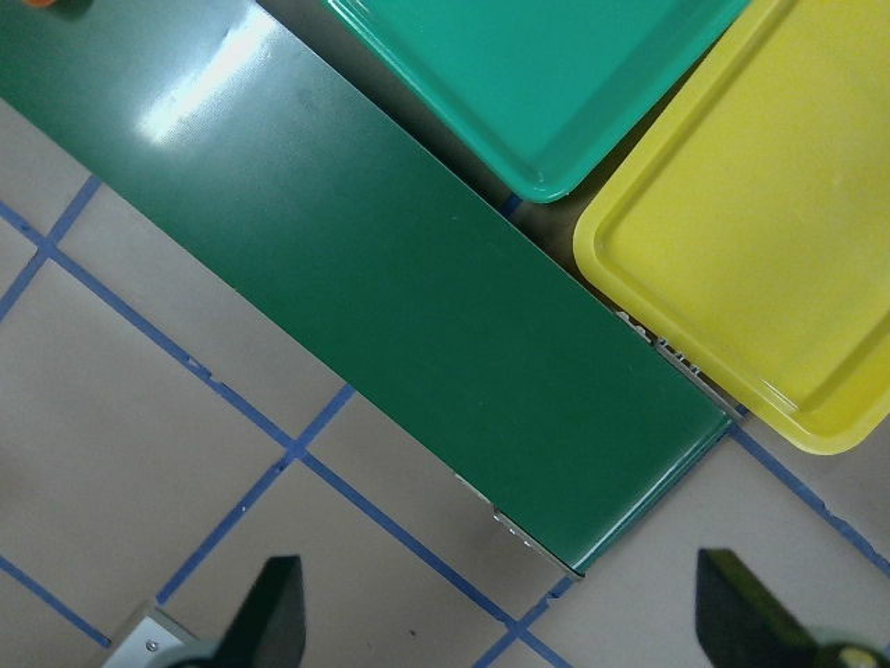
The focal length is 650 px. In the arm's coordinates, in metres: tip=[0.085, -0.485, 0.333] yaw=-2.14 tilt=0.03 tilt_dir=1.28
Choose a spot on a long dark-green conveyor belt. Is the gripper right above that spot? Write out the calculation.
Long dark-green conveyor belt: at (196, 105)
Spot straight below the gripper: (478, 373)
Error right in the picture ≈ -0.173 m
Error up in the picture ≈ 0.176 m
Picture right, in the arm's axes = (cos(yaw), sin(yaw)) = (cos(-2.14), sin(-2.14)) = (-0.539, -0.842)
Picture up, in the arm's axes = (-sin(yaw), cos(yaw)) = (0.842, -0.539)
Move = error right × picture right + error up × picture up = -0.173 × (-0.539, -0.842) + 0.176 × (0.842, -0.539) = (0.241, 0.051) m
Target = tip + move = (0.085, -0.485) + (0.241, 0.051) = (0.326, -0.434) m
Distance to move = √(0.241² + 0.051²) = 0.246 m
Lined up (within 0.02 m)? 0.246 ≥ 0.02, so no
